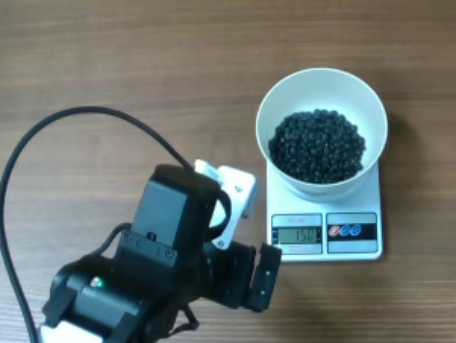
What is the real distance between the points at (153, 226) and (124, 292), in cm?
6.4
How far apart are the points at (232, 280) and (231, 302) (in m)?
0.023
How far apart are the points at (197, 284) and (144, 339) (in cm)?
10.9
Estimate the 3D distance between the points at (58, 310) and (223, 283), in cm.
20.3
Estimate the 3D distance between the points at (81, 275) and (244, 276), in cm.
18.8
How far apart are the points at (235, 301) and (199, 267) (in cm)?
7.0
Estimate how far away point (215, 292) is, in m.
0.678
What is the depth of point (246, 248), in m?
0.660
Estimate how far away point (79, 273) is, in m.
0.512
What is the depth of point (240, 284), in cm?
66.8
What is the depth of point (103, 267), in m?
0.521
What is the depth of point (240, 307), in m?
0.678
